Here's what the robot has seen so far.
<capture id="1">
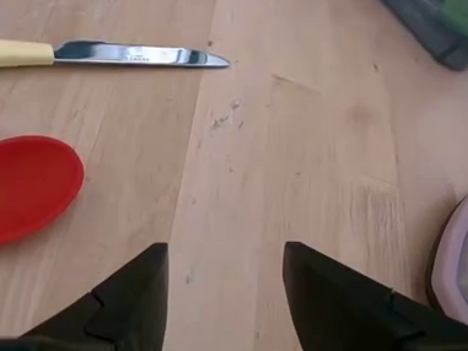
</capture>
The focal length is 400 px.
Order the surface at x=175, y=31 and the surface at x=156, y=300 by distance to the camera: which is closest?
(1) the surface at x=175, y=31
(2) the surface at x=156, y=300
(2) the surface at x=156, y=300

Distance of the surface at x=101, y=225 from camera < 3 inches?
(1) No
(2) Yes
(1) No

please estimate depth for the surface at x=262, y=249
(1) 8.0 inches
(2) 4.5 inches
(1) 8.0 inches

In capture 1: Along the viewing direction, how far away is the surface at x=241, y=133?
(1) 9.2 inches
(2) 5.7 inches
(1) 9.2 inches

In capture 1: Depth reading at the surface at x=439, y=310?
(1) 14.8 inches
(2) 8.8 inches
(2) 8.8 inches

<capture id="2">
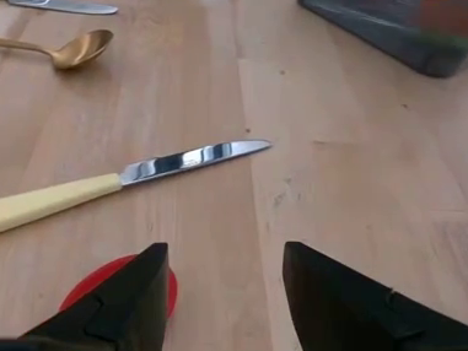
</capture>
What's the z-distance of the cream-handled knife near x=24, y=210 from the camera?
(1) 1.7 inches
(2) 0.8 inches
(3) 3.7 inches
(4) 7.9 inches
(4) 7.9 inches

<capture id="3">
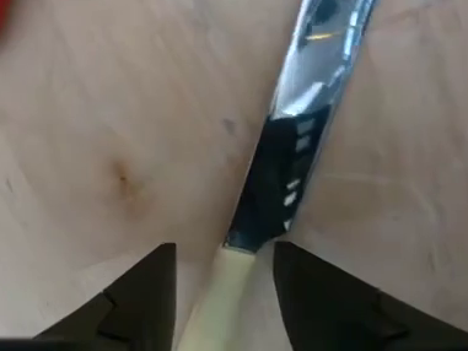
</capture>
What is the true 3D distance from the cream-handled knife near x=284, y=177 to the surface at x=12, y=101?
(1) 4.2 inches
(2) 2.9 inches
(2) 2.9 inches

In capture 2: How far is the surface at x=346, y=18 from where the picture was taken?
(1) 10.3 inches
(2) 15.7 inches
(2) 15.7 inches

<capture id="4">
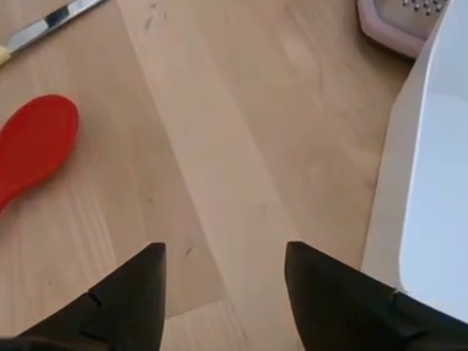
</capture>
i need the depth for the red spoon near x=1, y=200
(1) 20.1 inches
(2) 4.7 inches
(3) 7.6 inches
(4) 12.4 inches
(3) 7.6 inches

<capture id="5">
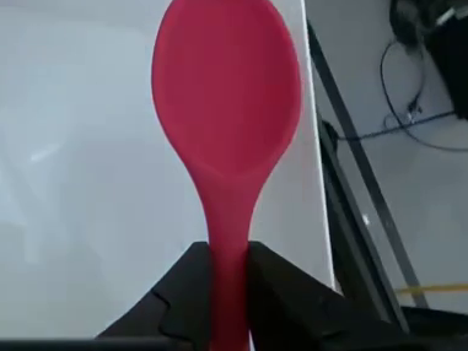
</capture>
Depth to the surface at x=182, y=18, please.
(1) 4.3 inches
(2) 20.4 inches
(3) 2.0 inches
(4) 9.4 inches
(1) 4.3 inches

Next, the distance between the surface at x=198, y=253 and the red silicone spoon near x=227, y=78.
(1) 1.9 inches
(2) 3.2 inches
(1) 1.9 inches

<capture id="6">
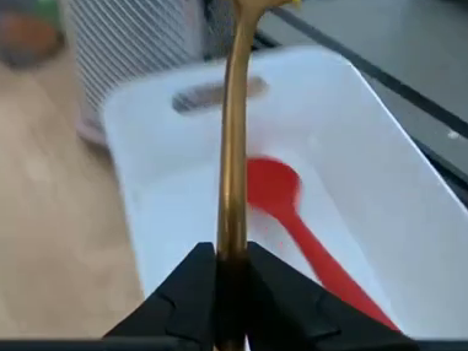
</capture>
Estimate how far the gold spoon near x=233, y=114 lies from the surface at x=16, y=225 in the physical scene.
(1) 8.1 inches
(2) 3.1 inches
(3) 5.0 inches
(1) 8.1 inches

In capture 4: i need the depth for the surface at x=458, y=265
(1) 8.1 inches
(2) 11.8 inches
(1) 8.1 inches

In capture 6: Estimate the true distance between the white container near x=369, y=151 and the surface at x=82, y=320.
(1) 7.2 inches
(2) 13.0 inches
(1) 7.2 inches

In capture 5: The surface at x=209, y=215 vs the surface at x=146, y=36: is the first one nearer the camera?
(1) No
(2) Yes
(2) Yes

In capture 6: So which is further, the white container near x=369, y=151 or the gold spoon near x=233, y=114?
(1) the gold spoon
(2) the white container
(2) the white container

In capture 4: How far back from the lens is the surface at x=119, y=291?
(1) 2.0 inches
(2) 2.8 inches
(2) 2.8 inches

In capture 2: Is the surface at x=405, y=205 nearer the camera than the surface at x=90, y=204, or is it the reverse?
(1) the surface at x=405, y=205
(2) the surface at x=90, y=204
(2) the surface at x=90, y=204

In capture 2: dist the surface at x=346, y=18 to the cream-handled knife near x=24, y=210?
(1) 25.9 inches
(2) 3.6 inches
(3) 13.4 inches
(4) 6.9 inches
(3) 13.4 inches

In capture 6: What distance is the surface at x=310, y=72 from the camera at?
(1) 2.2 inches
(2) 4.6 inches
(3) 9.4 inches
(3) 9.4 inches

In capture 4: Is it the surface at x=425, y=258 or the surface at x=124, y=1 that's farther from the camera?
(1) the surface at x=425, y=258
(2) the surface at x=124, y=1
(2) the surface at x=124, y=1

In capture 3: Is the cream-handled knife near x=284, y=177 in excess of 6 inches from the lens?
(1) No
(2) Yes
(1) No

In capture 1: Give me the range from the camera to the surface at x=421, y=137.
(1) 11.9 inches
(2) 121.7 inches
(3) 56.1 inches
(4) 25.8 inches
(1) 11.9 inches

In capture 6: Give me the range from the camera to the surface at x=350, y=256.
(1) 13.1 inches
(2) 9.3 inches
(2) 9.3 inches

